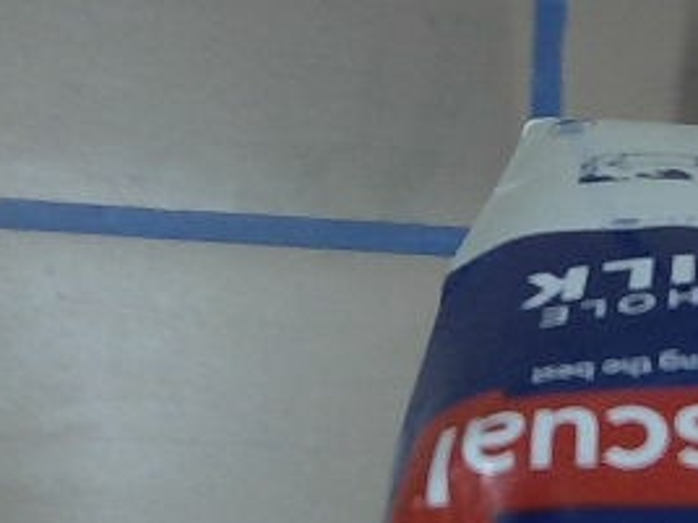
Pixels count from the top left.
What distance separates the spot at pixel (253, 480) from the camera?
Roughly 16.2 inches from the viewpoint.
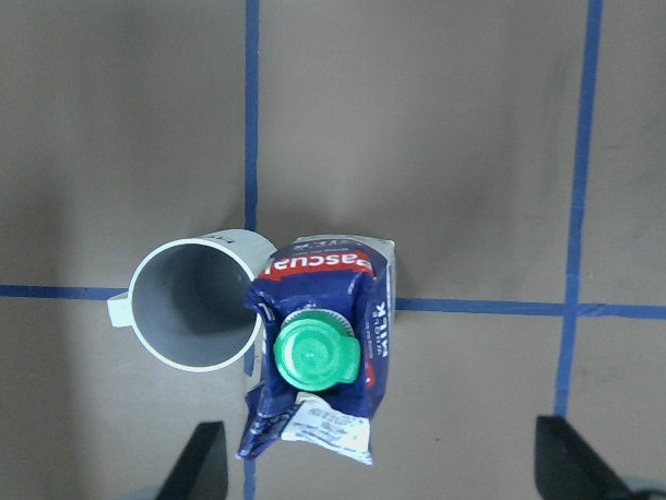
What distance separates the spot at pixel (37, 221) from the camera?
Roughly 16.1 inches from the viewpoint.
